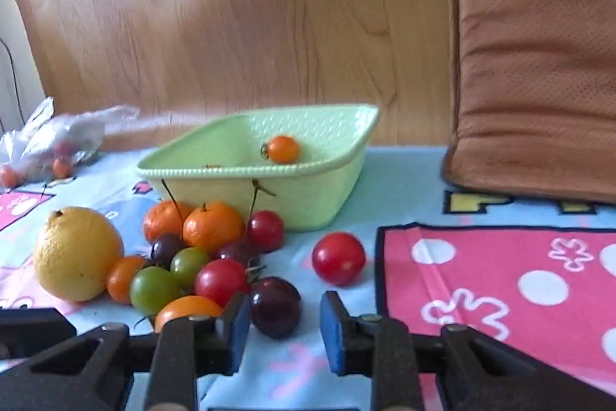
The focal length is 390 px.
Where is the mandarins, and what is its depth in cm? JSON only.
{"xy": [214, 225], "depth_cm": 19.4}
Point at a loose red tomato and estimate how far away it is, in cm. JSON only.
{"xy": [338, 258], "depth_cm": 16.6}
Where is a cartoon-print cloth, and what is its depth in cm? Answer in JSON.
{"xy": [529, 269], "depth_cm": 15.0}
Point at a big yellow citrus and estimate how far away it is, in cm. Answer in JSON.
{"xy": [77, 254], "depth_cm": 17.7}
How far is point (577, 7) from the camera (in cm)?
21.4
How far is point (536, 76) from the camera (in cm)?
25.9
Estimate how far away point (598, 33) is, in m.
0.21
